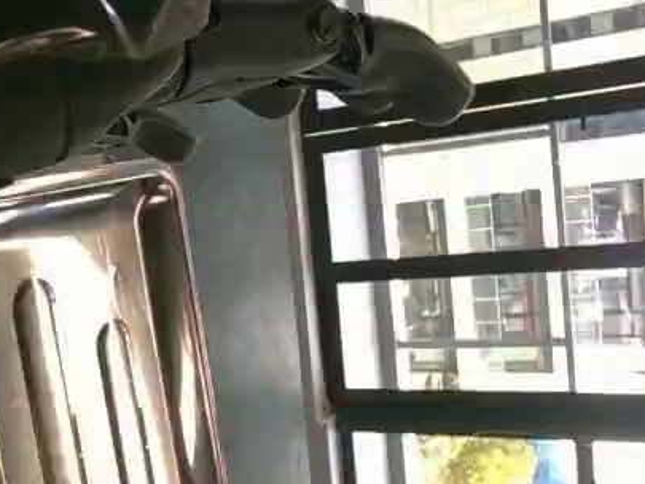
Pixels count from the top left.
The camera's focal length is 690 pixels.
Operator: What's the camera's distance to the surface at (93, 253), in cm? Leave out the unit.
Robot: 29.4
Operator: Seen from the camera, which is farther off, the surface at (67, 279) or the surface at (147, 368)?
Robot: surface at (147, 368)
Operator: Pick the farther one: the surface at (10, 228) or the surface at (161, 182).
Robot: surface at (161, 182)
